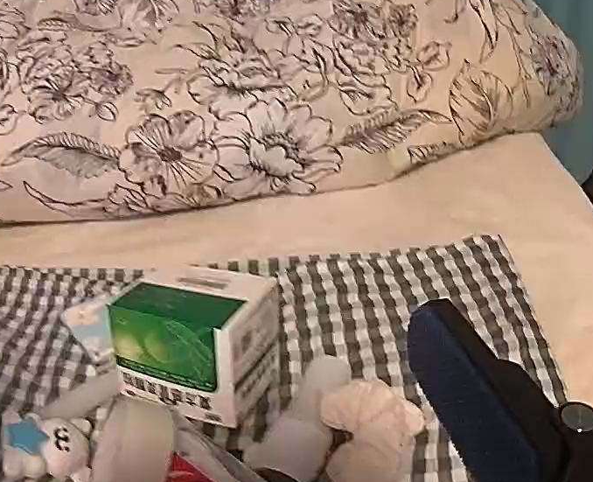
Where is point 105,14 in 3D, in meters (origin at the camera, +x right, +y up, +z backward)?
(-0.252, 0.303, -0.647)

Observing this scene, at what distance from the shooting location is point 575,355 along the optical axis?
0.392 m

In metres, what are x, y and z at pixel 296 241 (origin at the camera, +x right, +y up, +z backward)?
(0.001, 0.000, -0.551)

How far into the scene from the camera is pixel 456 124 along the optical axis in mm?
602

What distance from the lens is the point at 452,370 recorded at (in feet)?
0.343

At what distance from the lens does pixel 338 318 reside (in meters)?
0.443

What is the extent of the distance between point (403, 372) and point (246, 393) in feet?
0.409

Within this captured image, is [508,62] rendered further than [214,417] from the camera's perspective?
Yes

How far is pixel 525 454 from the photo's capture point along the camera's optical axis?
7.8 centimetres

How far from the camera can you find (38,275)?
51.2 centimetres

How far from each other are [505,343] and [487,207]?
0.678ft

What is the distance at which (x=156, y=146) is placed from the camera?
55.1cm

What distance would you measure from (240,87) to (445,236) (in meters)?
0.273

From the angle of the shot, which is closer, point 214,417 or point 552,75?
point 214,417

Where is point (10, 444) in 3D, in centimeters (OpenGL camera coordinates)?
(-17.9, -14.5, -30.7)

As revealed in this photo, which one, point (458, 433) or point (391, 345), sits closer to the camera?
point (458, 433)

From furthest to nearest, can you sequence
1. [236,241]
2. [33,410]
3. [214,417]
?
[236,241] > [33,410] > [214,417]

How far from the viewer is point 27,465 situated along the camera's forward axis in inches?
12.10

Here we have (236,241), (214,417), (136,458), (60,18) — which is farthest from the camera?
(60,18)

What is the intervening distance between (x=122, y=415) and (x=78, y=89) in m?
0.393

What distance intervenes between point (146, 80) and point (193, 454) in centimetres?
42.0

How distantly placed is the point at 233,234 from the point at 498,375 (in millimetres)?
481

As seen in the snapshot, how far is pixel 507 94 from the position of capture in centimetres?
61.2
